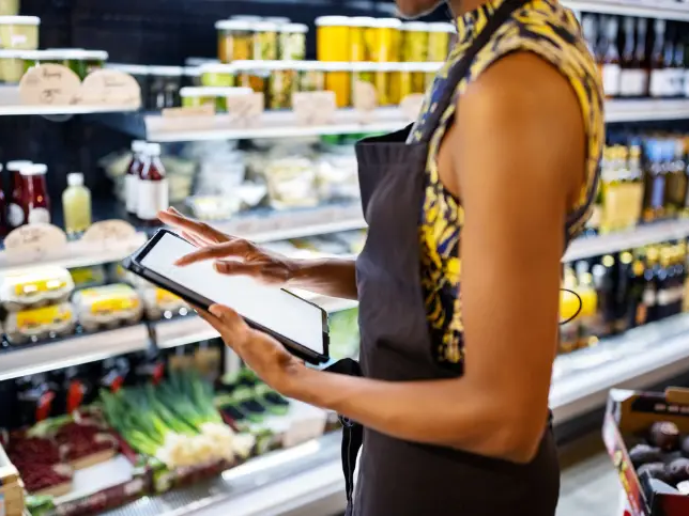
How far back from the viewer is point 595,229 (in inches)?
128

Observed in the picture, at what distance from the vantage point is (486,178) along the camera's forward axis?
0.77 m

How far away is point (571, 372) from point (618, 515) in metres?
0.97

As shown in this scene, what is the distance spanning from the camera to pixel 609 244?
10.4 ft

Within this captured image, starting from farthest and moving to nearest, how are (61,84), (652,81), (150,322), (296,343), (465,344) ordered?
(652,81) > (150,322) > (61,84) > (296,343) > (465,344)

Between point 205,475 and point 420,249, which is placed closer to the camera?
point 420,249

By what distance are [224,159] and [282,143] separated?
0.31 metres

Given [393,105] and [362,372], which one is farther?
[393,105]

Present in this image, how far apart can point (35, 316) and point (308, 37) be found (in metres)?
1.47

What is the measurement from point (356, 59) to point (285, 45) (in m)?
0.26

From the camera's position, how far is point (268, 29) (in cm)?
222

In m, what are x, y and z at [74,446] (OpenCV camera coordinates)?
(-0.79, 0.55, 2.15)

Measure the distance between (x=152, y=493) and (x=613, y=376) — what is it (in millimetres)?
1960

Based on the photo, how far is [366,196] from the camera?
1.03 metres

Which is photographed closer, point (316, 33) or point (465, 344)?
point (465, 344)

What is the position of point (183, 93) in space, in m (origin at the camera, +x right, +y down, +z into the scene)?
(-0.45, -0.46, 2.05)

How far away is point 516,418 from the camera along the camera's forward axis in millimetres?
813

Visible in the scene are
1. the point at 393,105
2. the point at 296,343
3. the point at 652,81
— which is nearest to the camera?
the point at 296,343

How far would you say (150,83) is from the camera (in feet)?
6.76

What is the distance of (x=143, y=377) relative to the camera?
2.45m

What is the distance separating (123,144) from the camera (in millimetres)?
2385

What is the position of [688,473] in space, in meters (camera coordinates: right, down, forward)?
(0.94, 0.59, 1.99)

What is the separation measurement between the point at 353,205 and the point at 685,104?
6.31ft
